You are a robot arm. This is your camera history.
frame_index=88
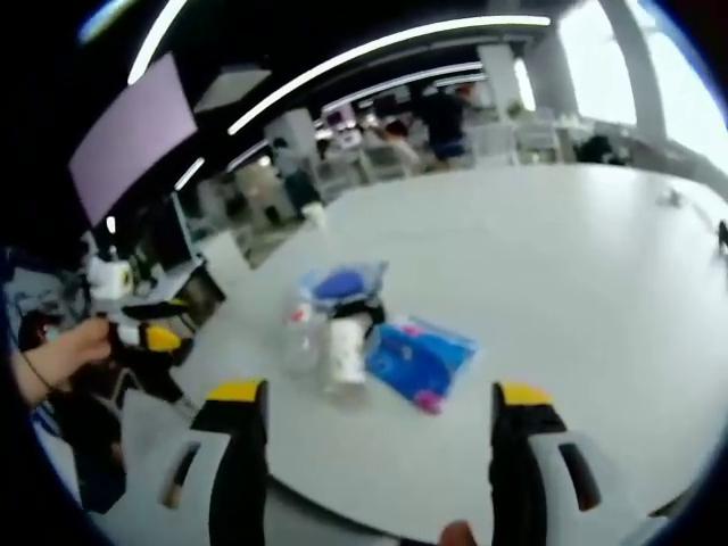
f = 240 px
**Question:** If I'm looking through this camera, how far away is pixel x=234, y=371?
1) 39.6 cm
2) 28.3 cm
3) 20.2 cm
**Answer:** 1

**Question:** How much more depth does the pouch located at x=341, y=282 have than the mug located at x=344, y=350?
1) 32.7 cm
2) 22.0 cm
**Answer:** 2

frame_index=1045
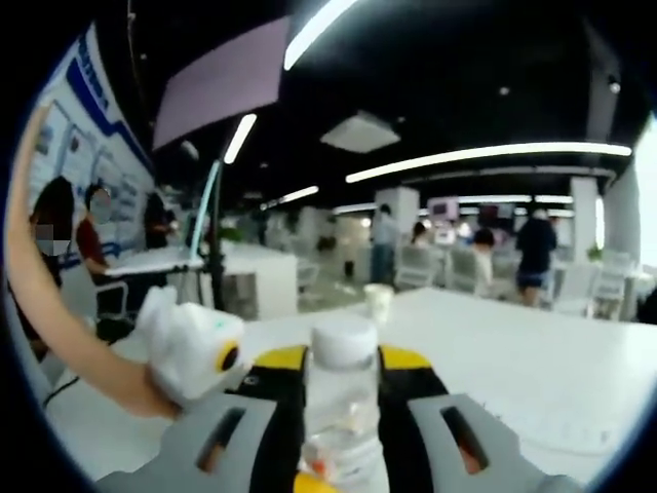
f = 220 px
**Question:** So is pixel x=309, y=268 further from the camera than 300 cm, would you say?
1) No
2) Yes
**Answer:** 1

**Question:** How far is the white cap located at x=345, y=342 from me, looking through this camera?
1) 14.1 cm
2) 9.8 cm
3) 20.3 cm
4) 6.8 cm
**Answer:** 2

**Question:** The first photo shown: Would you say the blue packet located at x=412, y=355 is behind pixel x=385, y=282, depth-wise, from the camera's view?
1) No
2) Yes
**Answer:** 1

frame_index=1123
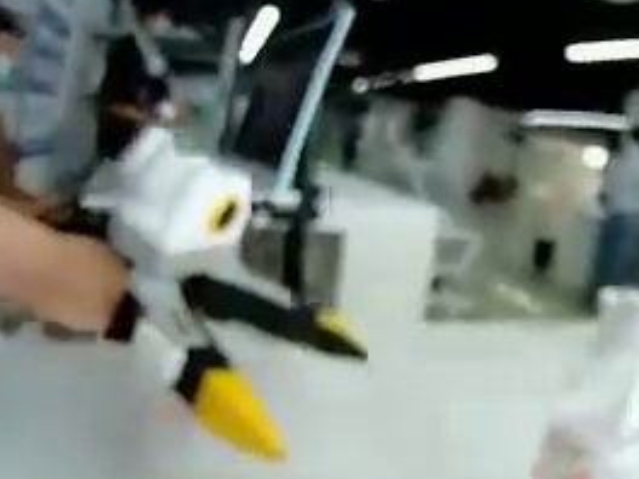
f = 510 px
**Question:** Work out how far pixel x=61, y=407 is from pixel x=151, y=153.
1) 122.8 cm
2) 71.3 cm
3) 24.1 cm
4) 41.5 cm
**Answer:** 3

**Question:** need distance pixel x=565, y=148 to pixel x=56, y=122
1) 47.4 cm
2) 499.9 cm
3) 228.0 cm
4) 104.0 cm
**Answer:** 2

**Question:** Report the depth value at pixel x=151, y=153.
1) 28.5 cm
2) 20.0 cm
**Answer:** 1

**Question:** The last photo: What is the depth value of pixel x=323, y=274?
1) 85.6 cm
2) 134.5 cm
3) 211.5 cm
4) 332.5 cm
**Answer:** 3

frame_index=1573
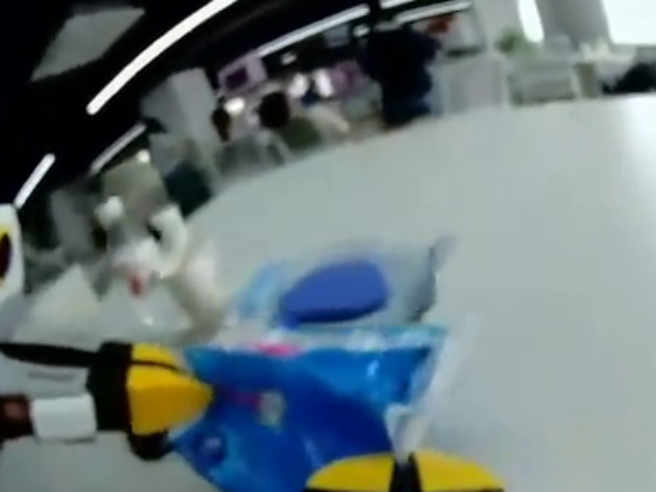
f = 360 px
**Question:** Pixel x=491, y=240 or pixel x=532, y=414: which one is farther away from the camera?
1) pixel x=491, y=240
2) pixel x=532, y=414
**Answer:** 1

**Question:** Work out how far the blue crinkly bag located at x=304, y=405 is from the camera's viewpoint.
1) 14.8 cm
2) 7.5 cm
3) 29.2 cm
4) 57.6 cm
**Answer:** 1

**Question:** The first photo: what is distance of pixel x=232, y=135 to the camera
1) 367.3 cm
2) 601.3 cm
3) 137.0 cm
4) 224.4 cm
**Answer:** 1

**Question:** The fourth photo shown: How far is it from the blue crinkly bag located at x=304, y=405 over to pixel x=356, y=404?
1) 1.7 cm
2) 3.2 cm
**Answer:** 2

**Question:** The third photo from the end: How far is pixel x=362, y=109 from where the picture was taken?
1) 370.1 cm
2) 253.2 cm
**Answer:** 2

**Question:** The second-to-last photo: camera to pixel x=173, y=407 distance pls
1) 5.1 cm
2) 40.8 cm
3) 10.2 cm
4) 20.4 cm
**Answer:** 2

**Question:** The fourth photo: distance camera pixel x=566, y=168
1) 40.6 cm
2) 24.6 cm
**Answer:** 1

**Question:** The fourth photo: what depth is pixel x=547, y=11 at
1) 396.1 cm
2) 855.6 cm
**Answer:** 1

